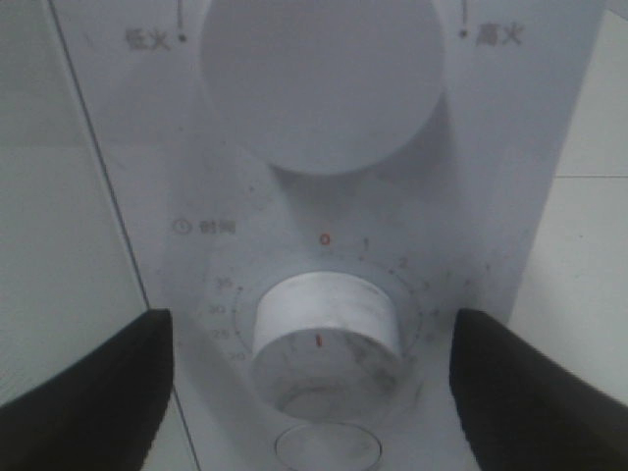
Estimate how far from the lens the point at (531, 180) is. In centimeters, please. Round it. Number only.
10

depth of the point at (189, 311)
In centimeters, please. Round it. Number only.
13

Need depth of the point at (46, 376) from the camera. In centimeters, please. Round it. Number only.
15

